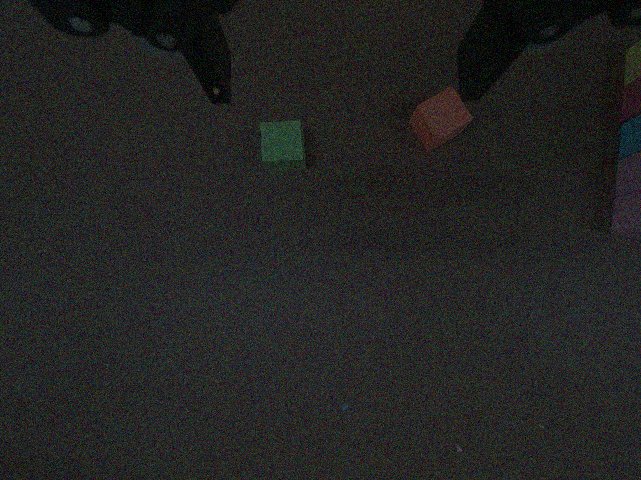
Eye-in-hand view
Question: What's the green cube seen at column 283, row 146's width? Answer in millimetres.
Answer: 64 mm.

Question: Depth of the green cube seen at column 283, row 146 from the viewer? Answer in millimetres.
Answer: 553 mm.

